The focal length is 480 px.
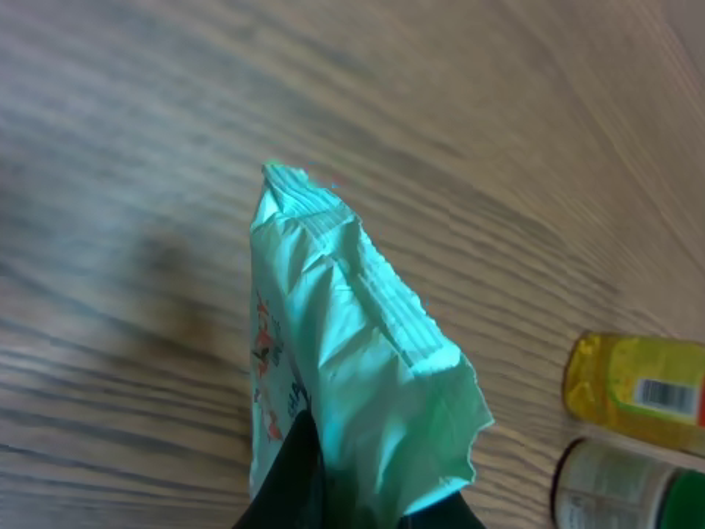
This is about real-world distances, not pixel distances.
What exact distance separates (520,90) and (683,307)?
29.8cm

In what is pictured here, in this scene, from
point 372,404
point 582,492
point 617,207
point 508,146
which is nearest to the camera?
point 372,404

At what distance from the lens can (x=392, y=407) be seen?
0.078 m

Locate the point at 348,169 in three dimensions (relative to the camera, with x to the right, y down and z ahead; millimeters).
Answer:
(-1, -38, 189)

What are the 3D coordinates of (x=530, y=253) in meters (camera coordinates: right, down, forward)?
(0.102, -0.006, 0.267)

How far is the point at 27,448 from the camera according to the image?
12.9 cm

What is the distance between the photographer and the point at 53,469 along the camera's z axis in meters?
0.133

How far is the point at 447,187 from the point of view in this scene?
224 mm

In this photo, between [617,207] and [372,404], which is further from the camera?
[617,207]

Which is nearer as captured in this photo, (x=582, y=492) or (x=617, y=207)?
(x=582, y=492)

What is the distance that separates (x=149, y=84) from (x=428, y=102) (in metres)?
0.120

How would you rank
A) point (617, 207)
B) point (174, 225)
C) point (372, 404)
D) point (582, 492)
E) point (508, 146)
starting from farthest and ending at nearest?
point (617, 207)
point (582, 492)
point (508, 146)
point (174, 225)
point (372, 404)

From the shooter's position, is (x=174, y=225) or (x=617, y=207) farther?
(x=617, y=207)

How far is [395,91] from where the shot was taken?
203 mm

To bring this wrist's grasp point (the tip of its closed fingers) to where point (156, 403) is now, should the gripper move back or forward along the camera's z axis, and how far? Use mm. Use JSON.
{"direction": "forward", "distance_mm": 53}

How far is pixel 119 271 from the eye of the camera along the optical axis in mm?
141

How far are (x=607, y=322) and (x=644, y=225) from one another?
0.308 ft

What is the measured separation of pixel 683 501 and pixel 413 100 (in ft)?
0.827

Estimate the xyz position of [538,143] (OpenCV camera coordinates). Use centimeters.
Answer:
(10.8, -7.0, 26.9)

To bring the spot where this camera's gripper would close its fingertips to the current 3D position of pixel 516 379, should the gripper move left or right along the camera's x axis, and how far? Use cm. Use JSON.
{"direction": "right", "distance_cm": 8.7}

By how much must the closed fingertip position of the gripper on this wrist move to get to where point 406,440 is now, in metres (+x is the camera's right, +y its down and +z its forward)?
(0.004, -0.007, -0.020)

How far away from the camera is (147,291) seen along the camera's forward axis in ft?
0.477

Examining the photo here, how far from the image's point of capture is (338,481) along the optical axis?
7.8cm

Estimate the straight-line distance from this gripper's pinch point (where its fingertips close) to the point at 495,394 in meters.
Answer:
0.174

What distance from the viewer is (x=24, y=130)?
0.414 feet

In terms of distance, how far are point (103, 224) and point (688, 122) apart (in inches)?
19.00

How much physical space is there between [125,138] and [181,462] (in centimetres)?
10.1
